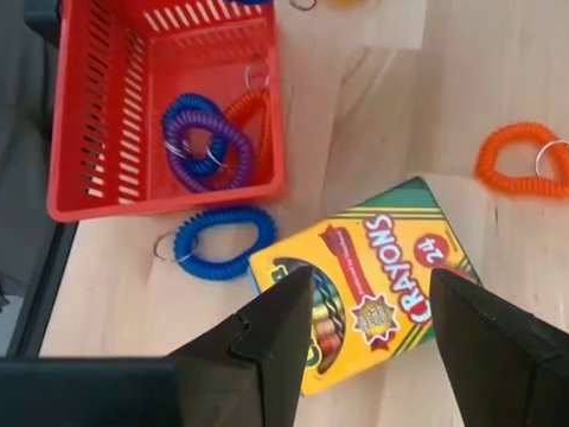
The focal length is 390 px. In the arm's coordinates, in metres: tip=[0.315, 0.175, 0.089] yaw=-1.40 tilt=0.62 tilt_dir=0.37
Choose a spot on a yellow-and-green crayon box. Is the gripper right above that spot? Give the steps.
Yellow-and-green crayon box: at (364, 279)
Spot straight below the gripper: (387, 294)
Offset right in the image ≈ -0.010 m
Offset up in the image ≈ 0.007 m
Image right, in the arm's axes = (cos(yaw), sin(yaw)) = (cos(-1.40), sin(-1.40)) = (0.170, -0.985)
Image up, in the arm's axes = (-sin(yaw), cos(yaw)) = (0.985, 0.170)
Move = offset right × image right + offset up × image up = -0.010 × (0.170, -0.985) + 0.007 × (0.985, 0.170) = (0.005, 0.011) m
Target = tip + move = (0.315, 0.175) + (0.005, 0.011) = (0.320, 0.186) m
Length of the move = √(0.005² + 0.011²) = 0.012 m
Lined up (within 0.02 m)? 0.012 < 0.02, so yes
